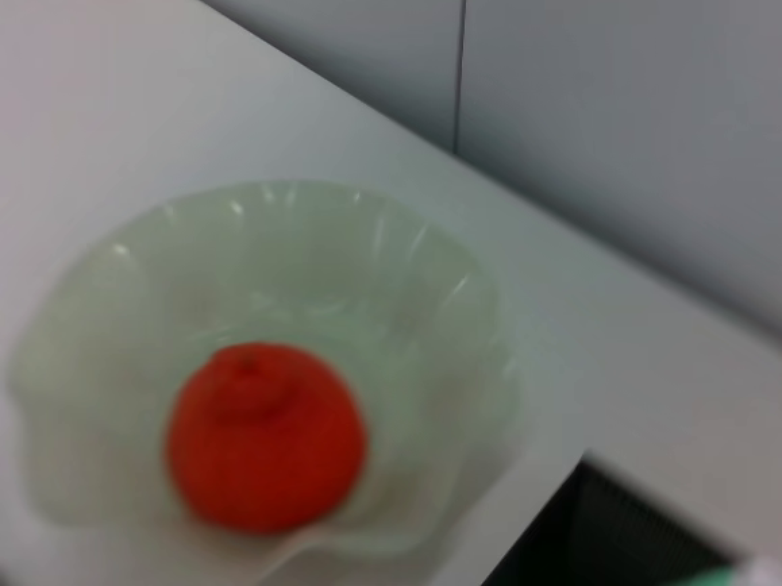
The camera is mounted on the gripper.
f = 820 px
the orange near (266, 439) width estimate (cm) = 8.3
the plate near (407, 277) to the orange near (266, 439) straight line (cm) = 12.5
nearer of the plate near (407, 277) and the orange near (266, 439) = orange
